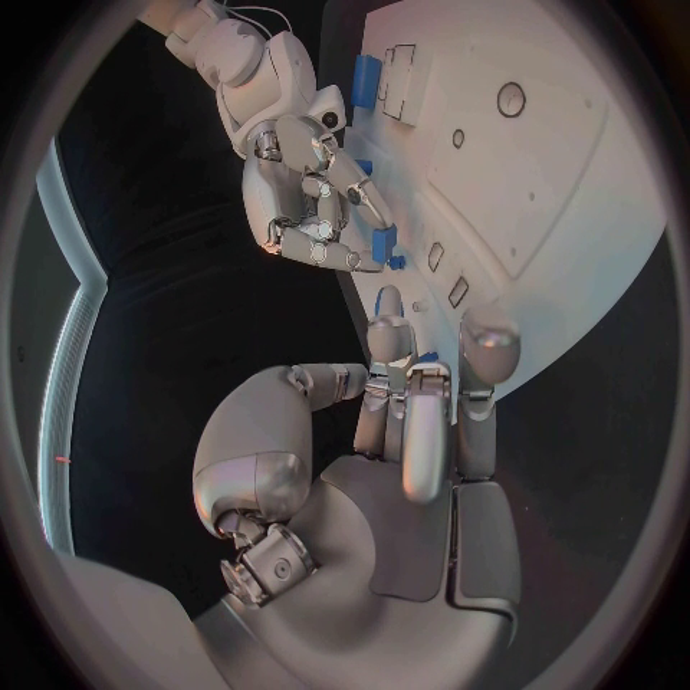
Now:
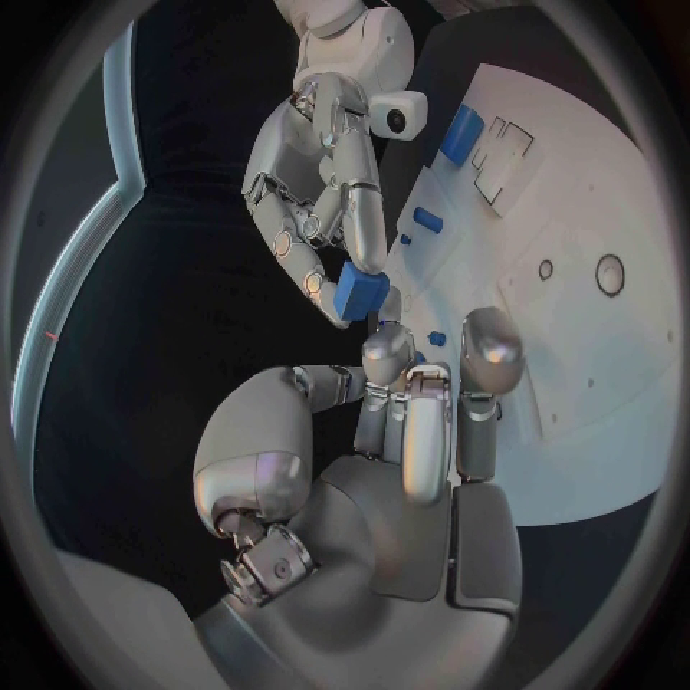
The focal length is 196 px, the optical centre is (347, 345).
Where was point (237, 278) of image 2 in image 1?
[215, 318]
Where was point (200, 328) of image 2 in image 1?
[194, 380]
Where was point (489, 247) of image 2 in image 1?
[412, 157]
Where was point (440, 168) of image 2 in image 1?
[358, 121]
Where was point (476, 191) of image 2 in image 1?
[388, 119]
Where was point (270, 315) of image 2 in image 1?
[255, 337]
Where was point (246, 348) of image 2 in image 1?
[242, 378]
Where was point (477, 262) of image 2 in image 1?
[407, 175]
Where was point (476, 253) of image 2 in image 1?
[404, 169]
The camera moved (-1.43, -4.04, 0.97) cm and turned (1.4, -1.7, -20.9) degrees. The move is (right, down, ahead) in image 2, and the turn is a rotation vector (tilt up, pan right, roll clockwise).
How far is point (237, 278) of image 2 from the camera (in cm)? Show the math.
In image 1: (215, 318)
Lens distortion: too large to triangulate
Depth by eye ≈ 78.4 cm
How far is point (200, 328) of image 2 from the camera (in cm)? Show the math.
In image 1: (194, 380)
Lens distortion: too large to triangulate
Depth by eye ≈ 67.2 cm
